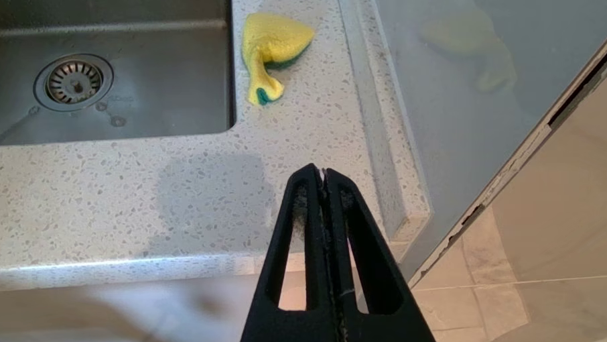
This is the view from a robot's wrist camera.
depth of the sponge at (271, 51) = 13.5 inches
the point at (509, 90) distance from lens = 6.9 inches
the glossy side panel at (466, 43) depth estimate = 8.1 inches
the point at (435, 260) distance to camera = 10.7 inches
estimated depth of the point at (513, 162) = 7.1 inches
